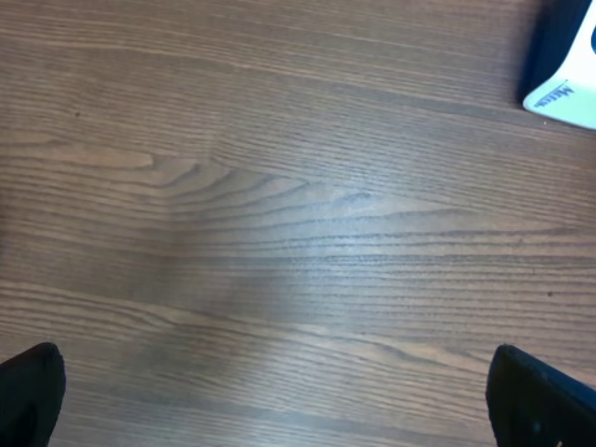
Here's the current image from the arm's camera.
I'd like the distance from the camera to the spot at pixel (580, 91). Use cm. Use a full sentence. The camera is separated from the spot at pixel (580, 91) by 32.8 centimeters.
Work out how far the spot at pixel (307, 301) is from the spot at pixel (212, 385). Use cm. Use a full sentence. The distance from the spot at pixel (307, 301) to the spot at pixel (212, 385) is 10.5 centimeters.
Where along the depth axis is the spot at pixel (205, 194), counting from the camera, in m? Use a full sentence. The spot at pixel (205, 194) lies at roughly 0.338 meters from the camera.
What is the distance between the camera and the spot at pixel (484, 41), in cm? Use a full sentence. The distance from the camera to the spot at pixel (484, 41) is 37.5 centimeters.
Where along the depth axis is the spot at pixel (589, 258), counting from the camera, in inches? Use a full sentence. The spot at pixel (589, 258) has a depth from the camera of 14.7 inches.
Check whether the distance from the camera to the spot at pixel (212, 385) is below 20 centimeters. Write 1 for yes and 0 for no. 0
